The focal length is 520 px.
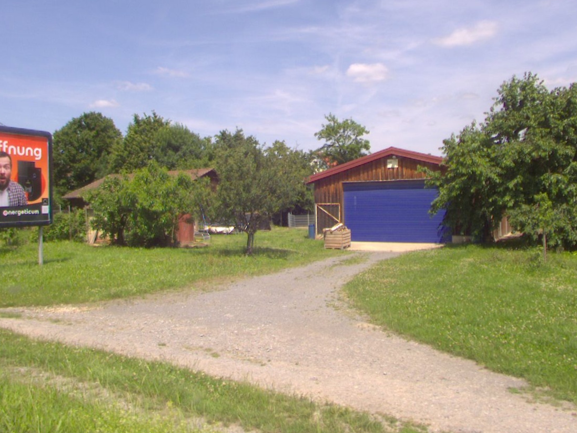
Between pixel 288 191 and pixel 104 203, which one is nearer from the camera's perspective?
pixel 288 191

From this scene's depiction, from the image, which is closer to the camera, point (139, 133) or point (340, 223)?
point (340, 223)

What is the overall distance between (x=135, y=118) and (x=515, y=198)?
44508mm

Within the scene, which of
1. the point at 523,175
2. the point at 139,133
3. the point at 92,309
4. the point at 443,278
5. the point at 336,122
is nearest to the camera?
the point at 92,309

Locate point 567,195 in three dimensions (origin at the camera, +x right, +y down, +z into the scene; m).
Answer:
(10.19, -0.74, 19.15)

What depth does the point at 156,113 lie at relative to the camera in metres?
55.7

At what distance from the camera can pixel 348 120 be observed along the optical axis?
6273cm

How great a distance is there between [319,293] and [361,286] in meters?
1.03

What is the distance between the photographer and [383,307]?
9.39 meters

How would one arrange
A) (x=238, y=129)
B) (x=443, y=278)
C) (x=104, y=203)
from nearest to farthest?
(x=443, y=278), (x=104, y=203), (x=238, y=129)

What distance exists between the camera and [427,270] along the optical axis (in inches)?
579

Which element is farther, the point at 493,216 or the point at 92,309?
the point at 493,216

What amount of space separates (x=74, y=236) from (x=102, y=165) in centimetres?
3182

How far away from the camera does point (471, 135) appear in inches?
867

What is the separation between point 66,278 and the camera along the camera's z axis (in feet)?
40.6

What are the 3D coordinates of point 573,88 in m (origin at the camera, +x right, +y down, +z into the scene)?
(12.56, -5.45, 23.11)

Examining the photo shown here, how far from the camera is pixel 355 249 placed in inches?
1016

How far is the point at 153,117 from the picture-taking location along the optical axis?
2200 inches

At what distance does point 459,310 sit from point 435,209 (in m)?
14.8

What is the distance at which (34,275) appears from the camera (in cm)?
1330

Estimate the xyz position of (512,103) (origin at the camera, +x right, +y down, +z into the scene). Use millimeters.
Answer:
(9259, -4483, 21650)

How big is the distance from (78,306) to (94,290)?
121 cm

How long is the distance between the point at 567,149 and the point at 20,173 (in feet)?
61.0
